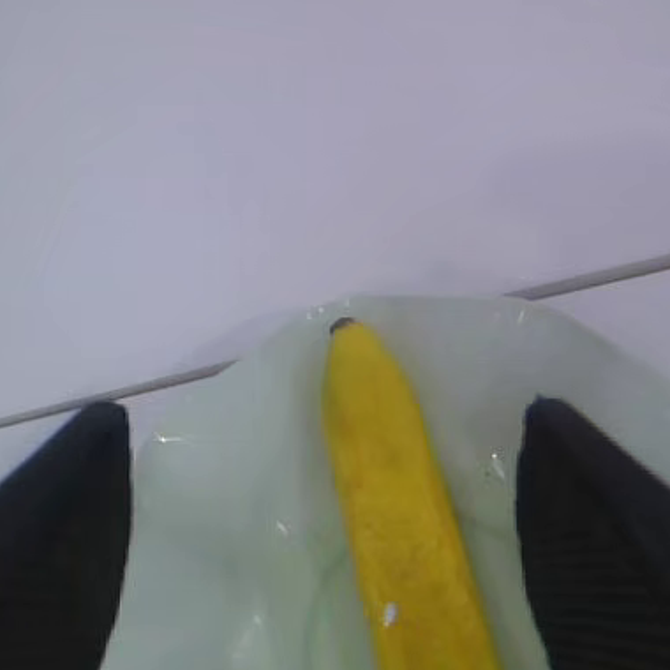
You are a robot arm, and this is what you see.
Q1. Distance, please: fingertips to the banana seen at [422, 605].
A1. About 17.7 centimetres.

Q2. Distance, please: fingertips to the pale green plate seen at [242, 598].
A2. About 21.1 centimetres.

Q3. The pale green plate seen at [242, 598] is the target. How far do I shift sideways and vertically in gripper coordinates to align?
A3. Left 2.6 centimetres and down 15.6 centimetres.

